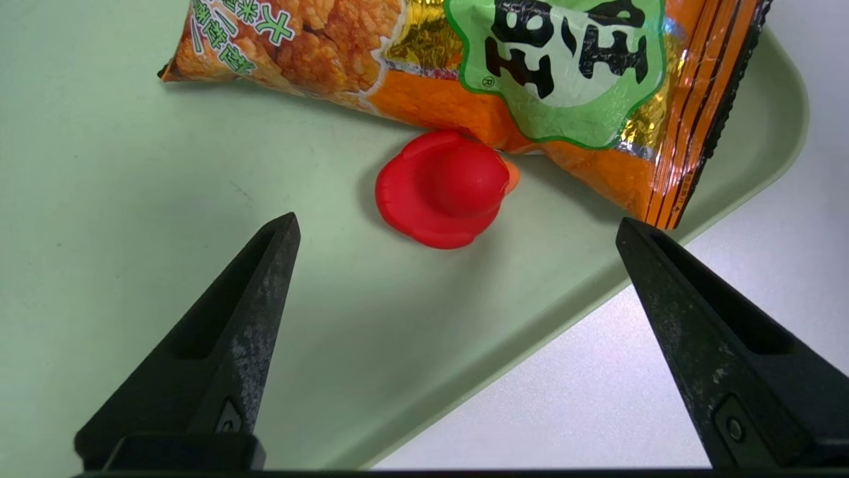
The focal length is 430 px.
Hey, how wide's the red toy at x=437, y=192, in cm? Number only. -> 4.5
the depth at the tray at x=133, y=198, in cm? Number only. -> 18.1
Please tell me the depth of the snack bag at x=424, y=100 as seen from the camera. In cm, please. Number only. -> 15.1
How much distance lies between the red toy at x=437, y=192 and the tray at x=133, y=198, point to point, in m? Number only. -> 0.132
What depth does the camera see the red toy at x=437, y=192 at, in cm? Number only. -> 15.4
